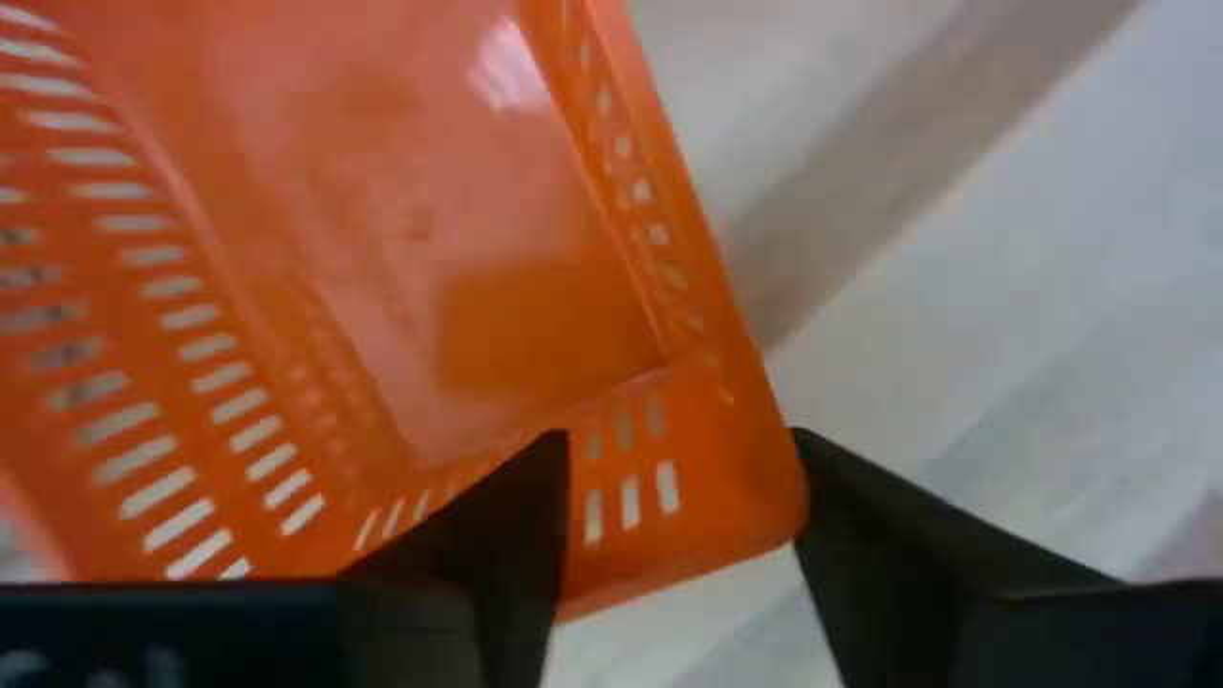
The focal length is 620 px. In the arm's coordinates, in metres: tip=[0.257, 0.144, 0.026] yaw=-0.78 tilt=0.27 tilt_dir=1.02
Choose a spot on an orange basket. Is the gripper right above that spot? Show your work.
Orange basket: pixel (364, 270)
Going straight down, the gripper lands at: (674, 458)
Offset right in the image ≈ -0.070 m
Offset up in the image ≈ 0.035 m
Image right, in the arm's axes = (cos(yaw), sin(yaw)) = (cos(-0.78), sin(-0.78)) = (0.711, -0.703)
Image up, in the arm's axes = (-sin(yaw), cos(yaw)) = (0.703, 0.711)
Move = offset right · image right + offset up · image up = -0.070 · (0.711, -0.703) + 0.035 · (0.703, 0.711) = (-0.025, 0.074) m
New position = tip + move = (0.257, 0.144) + (-0.025, 0.074) = (0.232, 0.218) m
Distance to move = √((-0.025)² + 0.074²) = 0.078 m
Lined up (within 0.02 m)? 0.078 ≥ 0.02, so no
